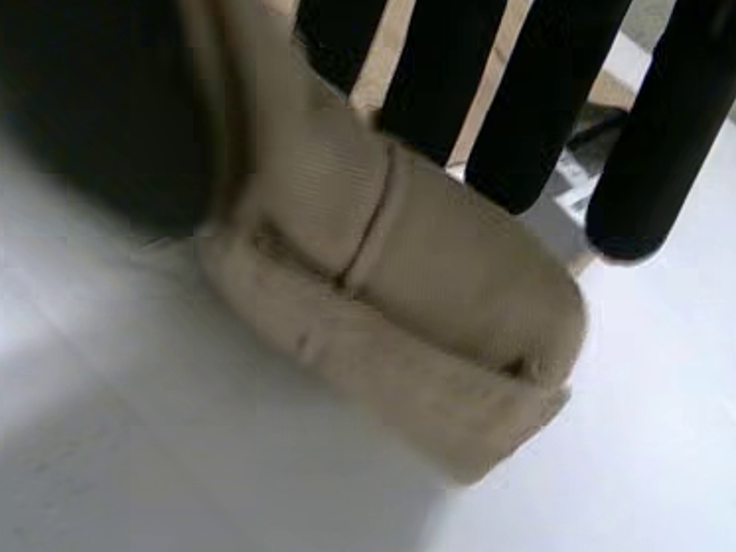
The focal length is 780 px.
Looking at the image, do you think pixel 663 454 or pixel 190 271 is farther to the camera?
pixel 663 454

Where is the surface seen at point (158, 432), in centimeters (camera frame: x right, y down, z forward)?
(-4.3, 3.2, 16.1)

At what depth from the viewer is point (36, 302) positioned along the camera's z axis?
168 millimetres

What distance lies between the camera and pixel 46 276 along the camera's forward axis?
0.570ft

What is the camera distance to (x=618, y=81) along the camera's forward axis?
0.489 metres

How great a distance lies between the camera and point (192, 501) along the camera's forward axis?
0.508 ft

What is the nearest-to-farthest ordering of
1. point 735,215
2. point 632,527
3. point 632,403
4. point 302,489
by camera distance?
point 302,489, point 632,527, point 632,403, point 735,215

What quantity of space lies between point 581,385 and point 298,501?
113 mm

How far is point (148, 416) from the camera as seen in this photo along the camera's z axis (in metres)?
0.163

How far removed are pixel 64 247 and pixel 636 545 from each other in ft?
0.541

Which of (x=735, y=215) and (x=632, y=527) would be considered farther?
(x=735, y=215)

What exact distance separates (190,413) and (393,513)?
0.167 feet

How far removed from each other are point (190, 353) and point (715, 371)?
0.206 metres

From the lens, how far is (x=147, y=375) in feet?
0.555

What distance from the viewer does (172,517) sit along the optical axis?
5.92 inches

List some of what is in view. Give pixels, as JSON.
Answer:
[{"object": "waistband", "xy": [385, 286]}, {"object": "small tag", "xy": [581, 170]}]

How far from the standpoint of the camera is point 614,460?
0.743 ft

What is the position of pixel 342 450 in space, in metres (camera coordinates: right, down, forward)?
(-0.006, 0.040, 0.181)
